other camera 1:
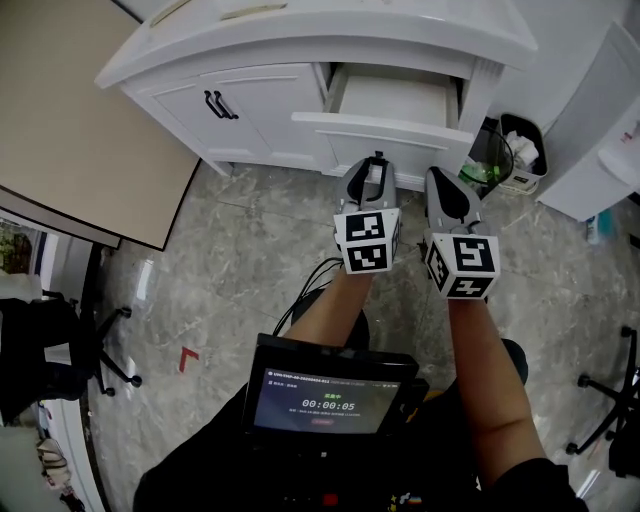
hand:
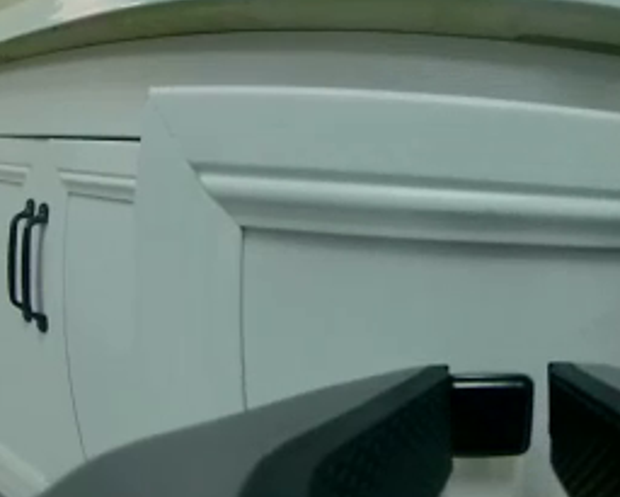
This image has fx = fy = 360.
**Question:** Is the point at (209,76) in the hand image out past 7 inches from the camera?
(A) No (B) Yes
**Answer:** (B)

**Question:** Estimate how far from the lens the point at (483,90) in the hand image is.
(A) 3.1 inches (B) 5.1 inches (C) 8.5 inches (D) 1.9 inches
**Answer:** (C)

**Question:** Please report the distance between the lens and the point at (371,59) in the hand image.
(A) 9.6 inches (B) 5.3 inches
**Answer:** (A)

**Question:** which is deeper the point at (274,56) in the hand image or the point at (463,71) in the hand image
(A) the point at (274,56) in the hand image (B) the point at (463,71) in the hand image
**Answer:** (A)

